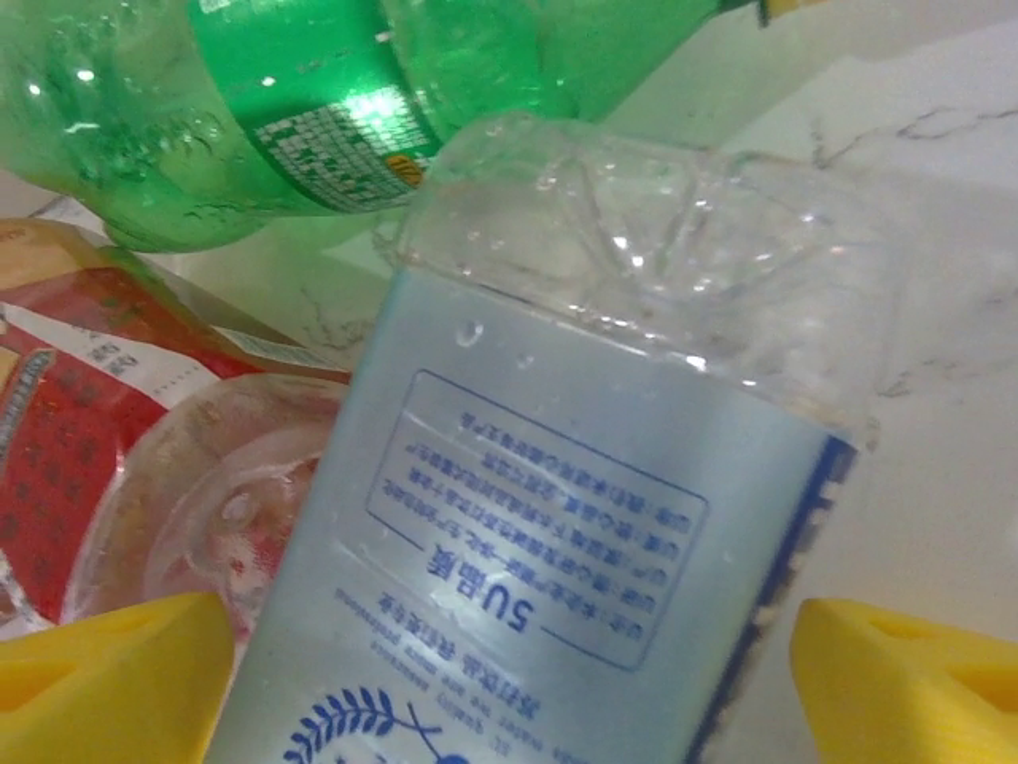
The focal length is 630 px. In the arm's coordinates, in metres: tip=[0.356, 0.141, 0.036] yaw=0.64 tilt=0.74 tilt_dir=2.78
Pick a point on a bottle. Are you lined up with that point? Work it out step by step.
Bottle: pixel (584, 465)
Spot straight below the gripper: (512, 629)
Gap right in the picture ≈ 0.022 m
Gap up in the picture ≈ 0.022 m
Picture right, in the arm's axes = (cos(yaw), sin(yaw)) = (cos(0.64), sin(0.64)) = (0.802, 0.597)
Picture up, in the arm's axes = (-sin(yaw), cos(yaw)) = (-0.597, 0.802)
Move = gap right × picture right + gap up × picture up = 0.022 × (0.802, 0.597) + 0.022 × (-0.597, 0.802) = (0.005, 0.031) m
Goal = tip + move = (0.356, 0.141) + (0.005, 0.031) = (0.361, 0.172) m
Length of the move = √(0.005² + 0.031²) = 0.031 m
Lined up (within 0.02 m)? 0.031 ≥ 0.02, so no
